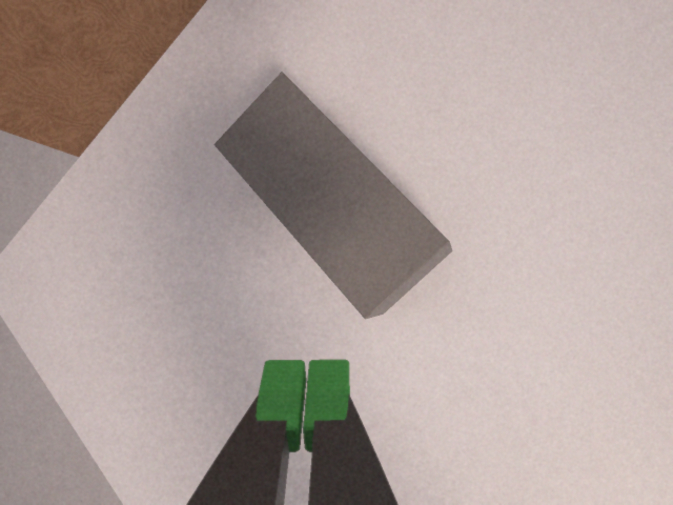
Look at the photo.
1. What's the depth to the block near (x=332, y=199) in cm?
roughly 23.4 cm
2. How far is the spot at pixel (x=175, y=8) from me, looking through this camera in cm?
roughly 67.7 cm
3. How far does the camera sit from the spot at pixel (x=351, y=265) in cm?
roughly 22.8 cm
4. Can you estimate how far the spot at pixel (x=620, y=175) is from the block near (x=332, y=199) in cm?
roughly 16.2 cm
5. Give me the direct distance from the spot at pixel (x=529, y=177) to the spot at pixel (x=613, y=308). Measure in cm.
roughly 8.6 cm
6. From the spot at pixel (x=472, y=289), how far is the spot at pixel (x=351, y=265) in cm?
roughly 8.2 cm
7. Estimate depth: the spot at pixel (x=620, y=175). Measure in cm.
roughly 24.6 cm
